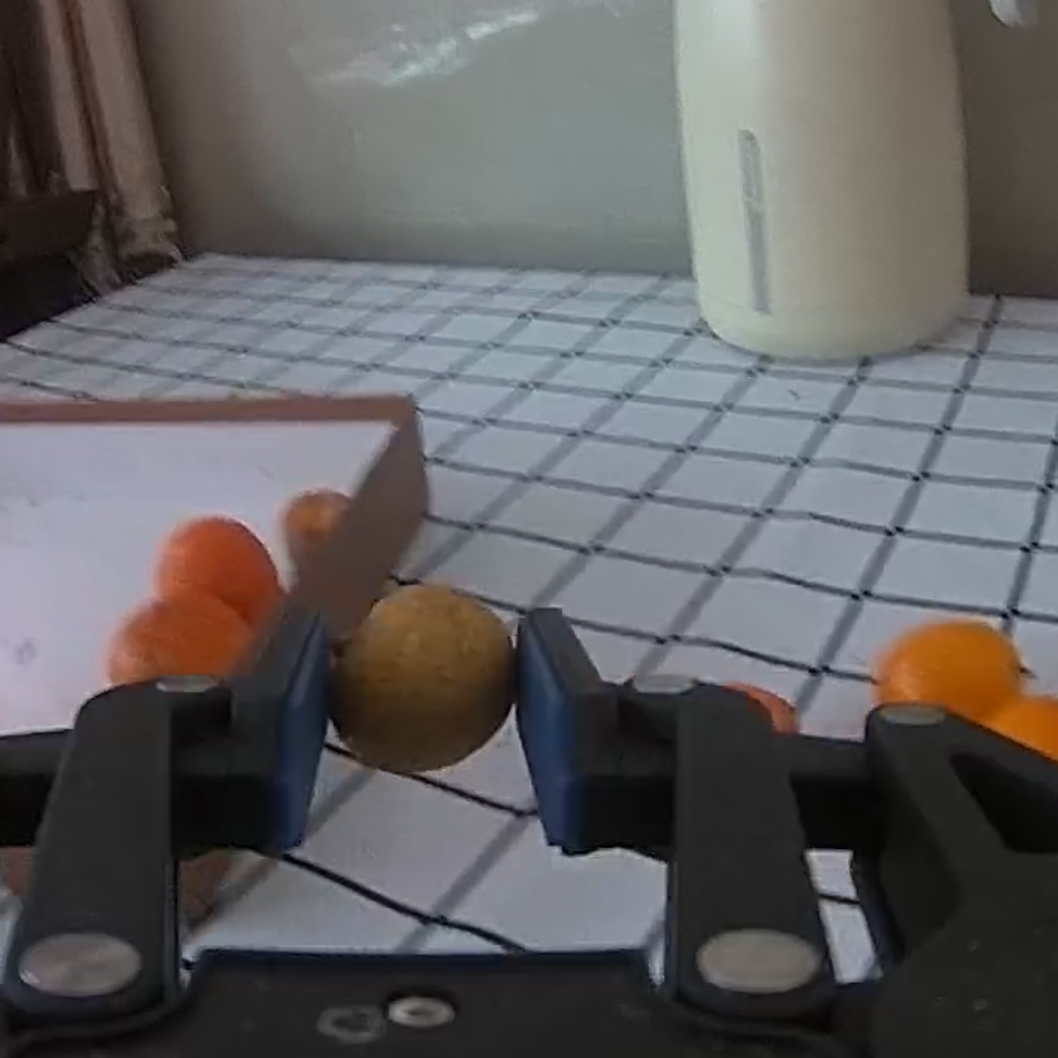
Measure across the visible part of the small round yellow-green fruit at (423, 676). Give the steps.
Actual size ≈ 2.2 cm
Opposite edges: (423, 584), (423, 773)
Size in pixels = 773 - 584 = 189 px
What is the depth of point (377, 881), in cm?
25.0
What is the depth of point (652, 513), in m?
0.40
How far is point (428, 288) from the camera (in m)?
0.69
